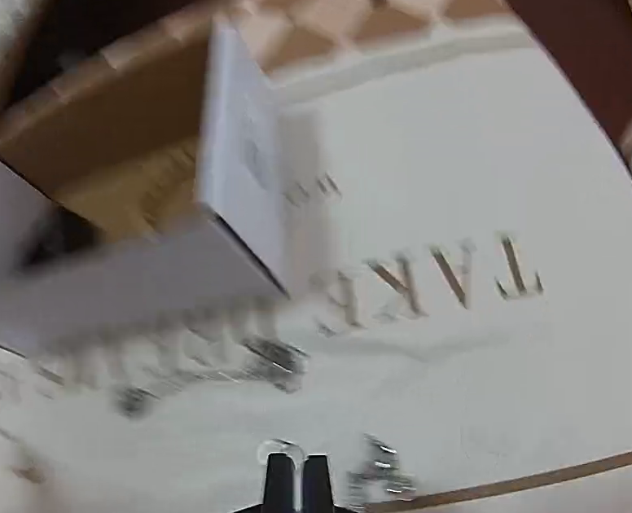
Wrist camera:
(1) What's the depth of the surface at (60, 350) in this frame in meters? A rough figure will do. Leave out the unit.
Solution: 0.26
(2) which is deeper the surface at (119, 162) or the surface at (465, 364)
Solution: surface at (119, 162)
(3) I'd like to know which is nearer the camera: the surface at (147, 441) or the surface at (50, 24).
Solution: surface at (147, 441)
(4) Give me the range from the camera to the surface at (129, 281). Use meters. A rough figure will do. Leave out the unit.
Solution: 0.20
